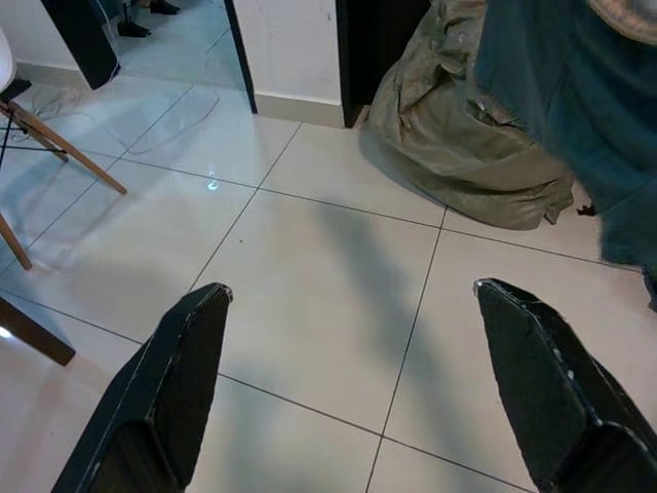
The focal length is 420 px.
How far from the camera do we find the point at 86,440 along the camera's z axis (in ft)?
0.213

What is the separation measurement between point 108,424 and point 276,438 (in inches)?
33.94

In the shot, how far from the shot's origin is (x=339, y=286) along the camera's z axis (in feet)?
3.388

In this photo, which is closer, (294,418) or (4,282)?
(294,418)

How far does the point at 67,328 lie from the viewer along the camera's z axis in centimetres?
100.9

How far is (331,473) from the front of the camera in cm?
80.5

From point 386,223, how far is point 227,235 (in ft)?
1.438

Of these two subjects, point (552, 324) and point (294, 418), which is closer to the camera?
point (552, 324)

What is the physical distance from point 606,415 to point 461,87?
969 mm

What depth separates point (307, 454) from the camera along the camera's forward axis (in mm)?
827

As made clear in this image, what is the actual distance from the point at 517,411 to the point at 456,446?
84.2 centimetres

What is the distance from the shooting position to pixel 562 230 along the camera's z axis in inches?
42.82

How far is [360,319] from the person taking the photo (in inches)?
38.49

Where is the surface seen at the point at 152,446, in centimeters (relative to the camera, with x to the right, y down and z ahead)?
(-3.0, 3.3, 6.8)

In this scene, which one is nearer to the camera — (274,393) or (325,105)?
(274,393)

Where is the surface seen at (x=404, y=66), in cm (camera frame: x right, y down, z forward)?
(18.0, -45.2, 104.7)

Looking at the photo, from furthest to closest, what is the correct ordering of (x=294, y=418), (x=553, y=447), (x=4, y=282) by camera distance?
(x=4, y=282), (x=294, y=418), (x=553, y=447)

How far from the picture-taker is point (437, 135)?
40.52 inches

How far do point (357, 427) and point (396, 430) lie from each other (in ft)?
0.258

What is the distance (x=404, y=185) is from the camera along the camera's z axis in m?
1.211

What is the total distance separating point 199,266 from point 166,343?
3.499ft

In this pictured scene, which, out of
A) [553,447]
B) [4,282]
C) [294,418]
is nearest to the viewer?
[553,447]

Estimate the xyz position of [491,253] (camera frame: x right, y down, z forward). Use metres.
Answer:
(0.401, 0.017, 1.061)
